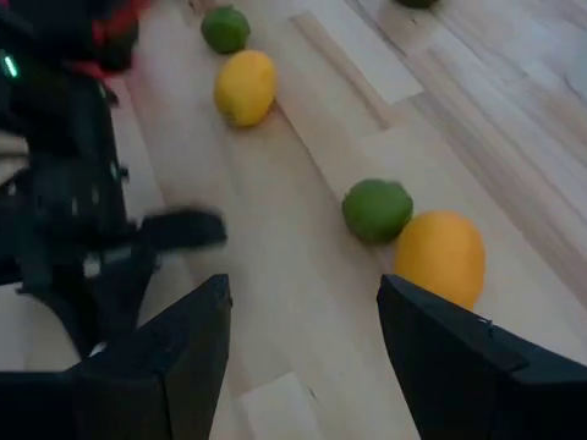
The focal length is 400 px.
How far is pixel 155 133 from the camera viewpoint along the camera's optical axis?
0.389 m

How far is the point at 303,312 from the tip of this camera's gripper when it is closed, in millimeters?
190

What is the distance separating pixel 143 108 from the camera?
40.8cm

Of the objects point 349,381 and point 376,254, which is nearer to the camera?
point 349,381

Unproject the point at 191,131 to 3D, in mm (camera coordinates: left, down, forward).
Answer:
(101, -87, 387)

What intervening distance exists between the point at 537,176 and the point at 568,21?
21.0 centimetres

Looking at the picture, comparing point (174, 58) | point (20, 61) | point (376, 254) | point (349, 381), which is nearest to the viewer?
point (20, 61)

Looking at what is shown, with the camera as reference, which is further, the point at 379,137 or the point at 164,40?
the point at 164,40

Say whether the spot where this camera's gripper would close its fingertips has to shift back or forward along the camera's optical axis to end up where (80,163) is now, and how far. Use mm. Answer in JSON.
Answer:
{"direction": "forward", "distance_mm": 115}

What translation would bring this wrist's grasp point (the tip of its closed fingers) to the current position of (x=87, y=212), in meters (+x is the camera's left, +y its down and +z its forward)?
(0.119, -0.023, 0.104)

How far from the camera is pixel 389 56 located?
419 millimetres

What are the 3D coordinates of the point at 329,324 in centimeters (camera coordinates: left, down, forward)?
(-2.5, 7.5, 28.8)

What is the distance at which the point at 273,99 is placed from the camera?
14.92 inches

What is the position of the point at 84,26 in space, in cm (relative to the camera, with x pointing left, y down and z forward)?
(12.5, -11.6, 23.1)

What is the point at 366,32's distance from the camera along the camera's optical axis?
1.447 ft

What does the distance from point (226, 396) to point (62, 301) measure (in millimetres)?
122

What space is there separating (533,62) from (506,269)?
0.756 ft

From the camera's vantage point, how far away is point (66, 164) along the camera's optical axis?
0.709ft

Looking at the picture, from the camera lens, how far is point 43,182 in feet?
0.654

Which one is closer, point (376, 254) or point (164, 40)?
point (376, 254)

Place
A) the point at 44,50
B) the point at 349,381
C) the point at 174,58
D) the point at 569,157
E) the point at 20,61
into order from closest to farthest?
the point at 20,61
the point at 44,50
the point at 349,381
the point at 569,157
the point at 174,58

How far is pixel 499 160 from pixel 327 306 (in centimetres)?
19.6

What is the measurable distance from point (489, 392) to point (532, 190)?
317 millimetres

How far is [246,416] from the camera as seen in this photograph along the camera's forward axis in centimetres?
26.1

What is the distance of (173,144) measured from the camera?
0.381 metres

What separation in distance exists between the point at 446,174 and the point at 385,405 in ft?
0.632

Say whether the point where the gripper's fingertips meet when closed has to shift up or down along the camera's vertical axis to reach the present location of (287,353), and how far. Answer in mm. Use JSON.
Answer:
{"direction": "down", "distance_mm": 75}
